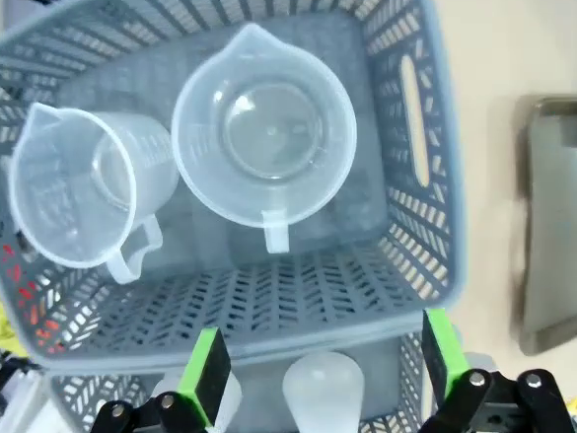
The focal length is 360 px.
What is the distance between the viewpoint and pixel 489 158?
0.985ft

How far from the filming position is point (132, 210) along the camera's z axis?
188 mm

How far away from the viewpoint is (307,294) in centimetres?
24.5

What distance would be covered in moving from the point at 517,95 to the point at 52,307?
1.497 ft

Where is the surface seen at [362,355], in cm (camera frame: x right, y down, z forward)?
(7.6, 14.3, 34.5)

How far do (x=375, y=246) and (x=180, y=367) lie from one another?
0.609ft

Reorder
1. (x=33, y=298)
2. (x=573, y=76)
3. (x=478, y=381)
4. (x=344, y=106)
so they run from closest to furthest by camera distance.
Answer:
1. (x=478, y=381)
2. (x=344, y=106)
3. (x=33, y=298)
4. (x=573, y=76)

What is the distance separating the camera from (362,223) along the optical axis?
12.15 inches

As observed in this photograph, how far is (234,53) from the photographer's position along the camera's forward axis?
0.561 ft

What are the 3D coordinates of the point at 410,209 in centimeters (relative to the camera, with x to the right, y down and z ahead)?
(9.0, -0.5, 25.4)

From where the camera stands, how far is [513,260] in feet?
1.07

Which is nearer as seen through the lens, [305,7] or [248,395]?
[305,7]

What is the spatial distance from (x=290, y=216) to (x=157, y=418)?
0.13 metres

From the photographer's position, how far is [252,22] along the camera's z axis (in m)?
0.26

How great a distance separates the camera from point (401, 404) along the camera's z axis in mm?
355

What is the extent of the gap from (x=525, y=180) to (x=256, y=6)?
29.6cm

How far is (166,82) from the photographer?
27.3 centimetres

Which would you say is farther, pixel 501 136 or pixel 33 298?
pixel 501 136

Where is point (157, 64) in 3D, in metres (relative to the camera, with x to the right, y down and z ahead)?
(-0.110, -0.128, 0.269)

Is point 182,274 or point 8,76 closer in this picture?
point 8,76

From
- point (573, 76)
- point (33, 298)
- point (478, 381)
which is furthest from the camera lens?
point (573, 76)

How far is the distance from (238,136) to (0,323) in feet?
4.59

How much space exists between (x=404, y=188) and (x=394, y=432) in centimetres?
27.7
